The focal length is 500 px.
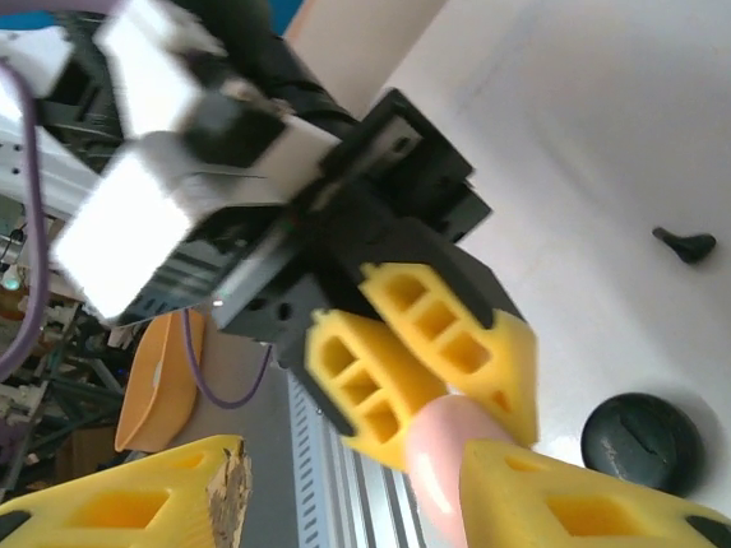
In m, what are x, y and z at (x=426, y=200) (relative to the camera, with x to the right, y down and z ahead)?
(0.021, -0.025, 0.175)

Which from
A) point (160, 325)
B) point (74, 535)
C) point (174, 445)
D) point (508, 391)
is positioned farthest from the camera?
point (160, 325)

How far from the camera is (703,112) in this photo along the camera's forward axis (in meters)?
0.277

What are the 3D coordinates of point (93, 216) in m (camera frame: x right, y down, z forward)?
(-0.060, -0.013, 0.107)

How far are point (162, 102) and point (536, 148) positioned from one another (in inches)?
12.47

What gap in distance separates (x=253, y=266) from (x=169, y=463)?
9.5cm

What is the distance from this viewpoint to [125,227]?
10.4cm

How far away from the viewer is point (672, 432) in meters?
0.211

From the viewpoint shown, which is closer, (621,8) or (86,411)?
(621,8)

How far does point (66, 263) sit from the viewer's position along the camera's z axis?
0.361ft

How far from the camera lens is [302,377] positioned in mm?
155

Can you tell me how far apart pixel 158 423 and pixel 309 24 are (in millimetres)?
584

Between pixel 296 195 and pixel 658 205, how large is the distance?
0.214 metres

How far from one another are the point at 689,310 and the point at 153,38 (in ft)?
0.821

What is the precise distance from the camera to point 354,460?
39.4 centimetres

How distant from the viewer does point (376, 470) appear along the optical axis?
1.210ft

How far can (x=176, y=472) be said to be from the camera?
7.3cm

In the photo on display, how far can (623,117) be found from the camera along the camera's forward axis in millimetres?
319

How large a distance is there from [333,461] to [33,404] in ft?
11.363

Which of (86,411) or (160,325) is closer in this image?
(160,325)

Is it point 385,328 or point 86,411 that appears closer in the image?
point 385,328

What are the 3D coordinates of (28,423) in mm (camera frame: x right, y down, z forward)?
(-2120, 944, 3027)

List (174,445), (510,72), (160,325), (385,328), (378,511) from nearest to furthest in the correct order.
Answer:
1. (385,328)
2. (378,511)
3. (510,72)
4. (174,445)
5. (160,325)
